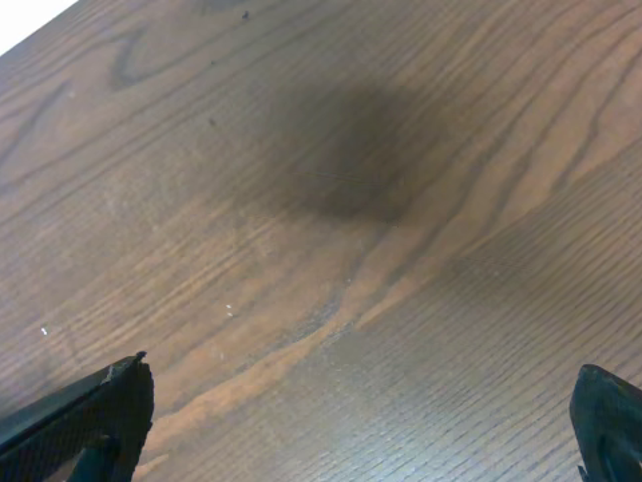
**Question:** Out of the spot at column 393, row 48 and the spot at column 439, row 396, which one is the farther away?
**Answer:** spot at column 393, row 48

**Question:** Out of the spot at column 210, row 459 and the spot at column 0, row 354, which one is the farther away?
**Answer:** spot at column 0, row 354

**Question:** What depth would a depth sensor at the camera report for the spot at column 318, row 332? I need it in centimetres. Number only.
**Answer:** 26.4

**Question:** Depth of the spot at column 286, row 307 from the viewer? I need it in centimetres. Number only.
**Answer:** 27.3

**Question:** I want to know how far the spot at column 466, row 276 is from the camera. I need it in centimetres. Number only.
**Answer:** 24.9

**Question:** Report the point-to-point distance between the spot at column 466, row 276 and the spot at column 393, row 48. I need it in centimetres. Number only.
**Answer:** 16.1

